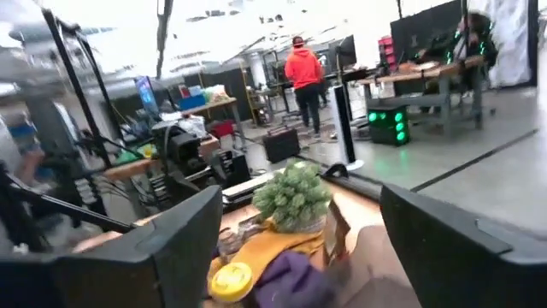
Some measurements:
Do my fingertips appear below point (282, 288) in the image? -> no
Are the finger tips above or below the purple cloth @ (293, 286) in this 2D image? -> above
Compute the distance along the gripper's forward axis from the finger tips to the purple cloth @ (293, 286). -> 20.2 centimetres
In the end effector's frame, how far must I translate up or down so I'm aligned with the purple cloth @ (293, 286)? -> 25.5 centimetres down
